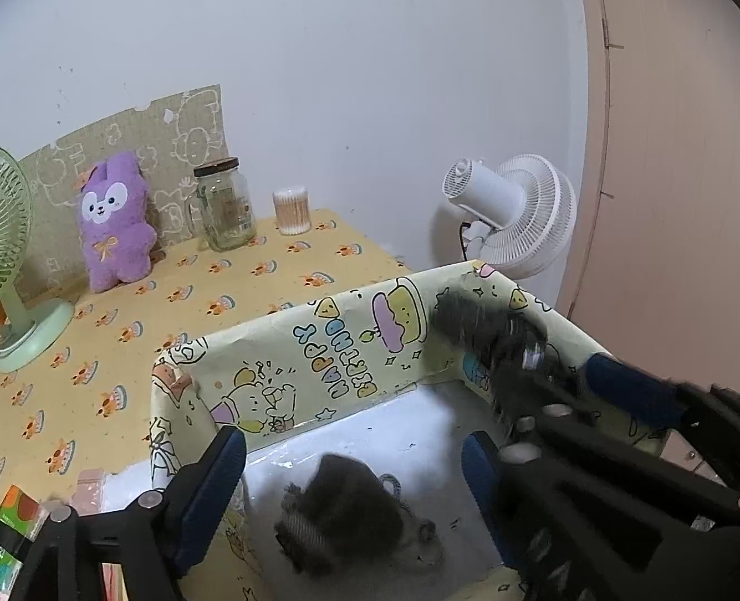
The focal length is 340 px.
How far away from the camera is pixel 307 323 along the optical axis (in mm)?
168

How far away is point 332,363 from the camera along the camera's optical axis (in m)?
0.184

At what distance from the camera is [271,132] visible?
0.559 metres

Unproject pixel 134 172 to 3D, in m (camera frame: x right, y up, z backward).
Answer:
(-0.374, 0.223, -0.432)

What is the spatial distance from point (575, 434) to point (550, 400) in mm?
30

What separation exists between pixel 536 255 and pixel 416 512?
57.4 centimetres

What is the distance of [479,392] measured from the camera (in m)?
0.223

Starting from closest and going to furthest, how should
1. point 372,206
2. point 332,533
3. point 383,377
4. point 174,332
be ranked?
point 332,533
point 383,377
point 174,332
point 372,206

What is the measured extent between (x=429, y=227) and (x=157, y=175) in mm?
616

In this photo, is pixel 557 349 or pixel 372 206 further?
pixel 372 206

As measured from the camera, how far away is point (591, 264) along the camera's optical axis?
1.010m

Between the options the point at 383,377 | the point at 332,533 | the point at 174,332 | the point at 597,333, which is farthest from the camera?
the point at 597,333

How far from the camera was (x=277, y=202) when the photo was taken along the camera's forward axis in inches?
20.45

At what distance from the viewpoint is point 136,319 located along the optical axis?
35.5 cm

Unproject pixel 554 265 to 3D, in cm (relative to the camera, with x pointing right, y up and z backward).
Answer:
(66.3, 14.3, -110.5)

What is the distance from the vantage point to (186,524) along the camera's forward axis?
0.057m

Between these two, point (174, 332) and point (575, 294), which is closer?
point (174, 332)

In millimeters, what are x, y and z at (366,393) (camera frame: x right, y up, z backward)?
(-2, -57, -206)

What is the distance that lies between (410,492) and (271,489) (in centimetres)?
8.2

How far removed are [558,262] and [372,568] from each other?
1.220 meters

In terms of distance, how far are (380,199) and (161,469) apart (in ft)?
2.303

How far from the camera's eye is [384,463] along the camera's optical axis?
0.618ft

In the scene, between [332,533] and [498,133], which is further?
[498,133]
